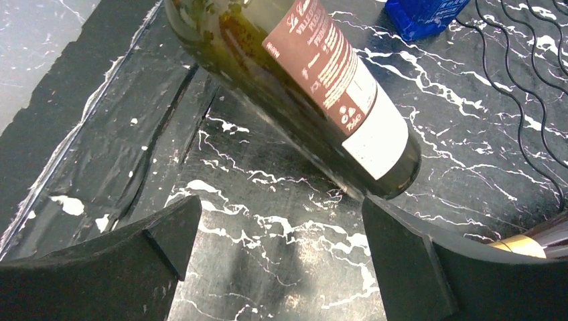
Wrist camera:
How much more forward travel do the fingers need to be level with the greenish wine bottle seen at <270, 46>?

Roughly 0.054 m.

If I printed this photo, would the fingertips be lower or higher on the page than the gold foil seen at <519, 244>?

In the photo, the fingertips appear higher than the gold foil seen at <519, 244>.

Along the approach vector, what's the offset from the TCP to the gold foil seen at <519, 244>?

Roughly 0.013 m.

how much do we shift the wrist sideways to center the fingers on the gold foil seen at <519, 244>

That's 0.187 m right.

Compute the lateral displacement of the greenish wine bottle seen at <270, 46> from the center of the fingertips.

My estimate is 0.004 m left.

